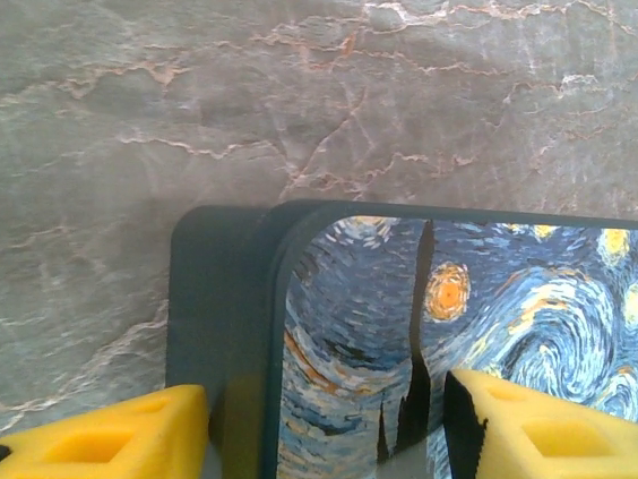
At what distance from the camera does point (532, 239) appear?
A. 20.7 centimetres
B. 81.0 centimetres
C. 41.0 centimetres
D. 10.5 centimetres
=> D
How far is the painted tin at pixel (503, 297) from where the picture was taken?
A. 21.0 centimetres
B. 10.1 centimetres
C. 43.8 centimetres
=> B
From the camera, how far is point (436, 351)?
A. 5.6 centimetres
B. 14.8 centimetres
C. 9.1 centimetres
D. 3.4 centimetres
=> C
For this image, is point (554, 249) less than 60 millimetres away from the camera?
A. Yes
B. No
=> B
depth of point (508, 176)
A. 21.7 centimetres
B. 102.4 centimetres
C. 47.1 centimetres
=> A
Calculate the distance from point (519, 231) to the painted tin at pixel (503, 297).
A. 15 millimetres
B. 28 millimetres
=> A
